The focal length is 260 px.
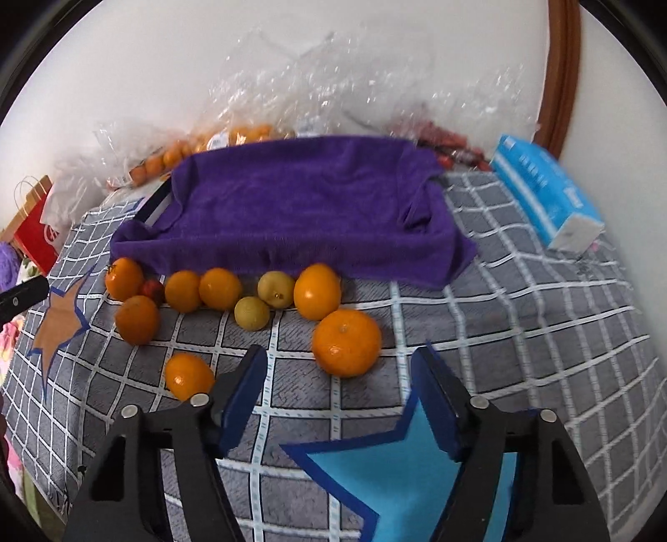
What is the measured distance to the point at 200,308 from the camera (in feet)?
0.605

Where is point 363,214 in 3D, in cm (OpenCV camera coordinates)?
(2.4, -6.6, 23.7)

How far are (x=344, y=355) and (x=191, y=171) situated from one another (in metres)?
0.335

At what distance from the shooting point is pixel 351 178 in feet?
0.909

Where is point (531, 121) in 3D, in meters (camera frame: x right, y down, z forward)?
(0.317, -0.267, 0.267)

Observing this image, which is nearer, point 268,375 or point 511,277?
point 268,375

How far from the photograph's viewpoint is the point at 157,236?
24.0 centimetres

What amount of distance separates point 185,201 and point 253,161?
10.7 cm

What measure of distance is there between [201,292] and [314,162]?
22.0 cm

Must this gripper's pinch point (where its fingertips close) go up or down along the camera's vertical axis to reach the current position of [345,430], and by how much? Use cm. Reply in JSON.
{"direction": "down", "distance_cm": 4.6}

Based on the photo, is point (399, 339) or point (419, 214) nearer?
point (399, 339)

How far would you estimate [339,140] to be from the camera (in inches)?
11.55

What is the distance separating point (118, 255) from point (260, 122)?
0.308m

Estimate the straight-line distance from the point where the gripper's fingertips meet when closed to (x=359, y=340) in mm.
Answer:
15

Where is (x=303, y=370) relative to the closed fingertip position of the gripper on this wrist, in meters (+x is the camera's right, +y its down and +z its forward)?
(-0.023, 0.017, 0.024)

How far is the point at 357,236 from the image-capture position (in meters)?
0.173

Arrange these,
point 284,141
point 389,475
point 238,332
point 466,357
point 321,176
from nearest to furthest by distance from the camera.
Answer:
point 389,475 < point 466,357 < point 238,332 < point 321,176 < point 284,141

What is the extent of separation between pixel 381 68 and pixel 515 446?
16.37 inches

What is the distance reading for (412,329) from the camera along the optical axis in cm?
16.2

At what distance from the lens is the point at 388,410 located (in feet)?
0.441

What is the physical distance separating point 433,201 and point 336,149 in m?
0.161

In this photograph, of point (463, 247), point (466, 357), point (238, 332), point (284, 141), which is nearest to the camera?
point (466, 357)

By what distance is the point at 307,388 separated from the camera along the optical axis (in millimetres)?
146

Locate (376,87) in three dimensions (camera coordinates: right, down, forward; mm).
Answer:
(52, -271, 276)

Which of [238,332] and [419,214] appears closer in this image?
[238,332]

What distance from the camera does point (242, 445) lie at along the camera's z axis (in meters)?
0.119

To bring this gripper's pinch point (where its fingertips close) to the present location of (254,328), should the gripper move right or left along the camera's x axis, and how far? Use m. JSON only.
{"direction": "left", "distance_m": 0.058}
